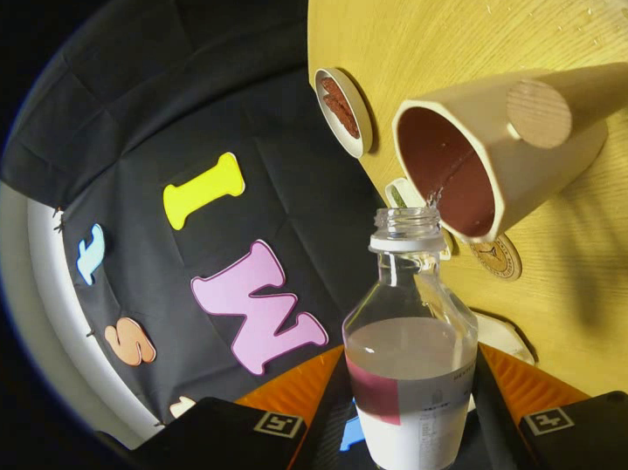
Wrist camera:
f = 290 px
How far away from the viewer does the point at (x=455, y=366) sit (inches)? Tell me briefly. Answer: The point at (x=455, y=366) sits about 3.7 inches away.
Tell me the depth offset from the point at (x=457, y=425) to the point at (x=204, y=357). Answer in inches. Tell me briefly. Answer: That's about 26.6 inches.
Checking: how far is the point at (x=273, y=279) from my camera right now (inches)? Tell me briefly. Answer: Maybe 30.3 inches.
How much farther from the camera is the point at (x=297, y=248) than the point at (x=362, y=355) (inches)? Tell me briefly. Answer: Just about 26.2 inches.
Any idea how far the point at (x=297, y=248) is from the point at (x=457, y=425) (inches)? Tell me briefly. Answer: It comes to 26.9 inches.
